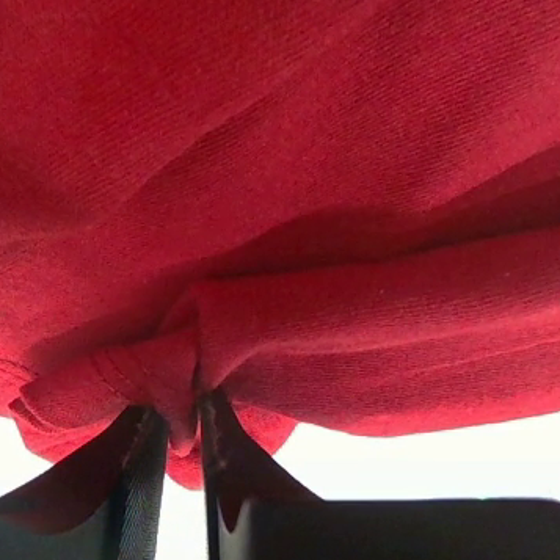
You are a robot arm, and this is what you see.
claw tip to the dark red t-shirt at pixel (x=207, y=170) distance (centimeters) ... 6.7
